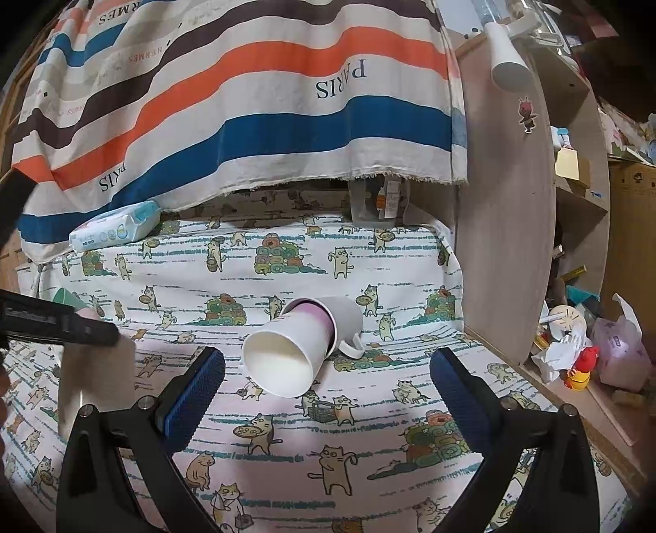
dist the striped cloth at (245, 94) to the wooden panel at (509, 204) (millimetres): 400
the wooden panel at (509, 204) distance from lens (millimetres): 268
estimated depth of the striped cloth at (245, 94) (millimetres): 280
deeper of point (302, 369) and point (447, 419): point (302, 369)
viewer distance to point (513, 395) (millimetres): 204
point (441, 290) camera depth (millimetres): 433
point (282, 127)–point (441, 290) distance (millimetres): 384
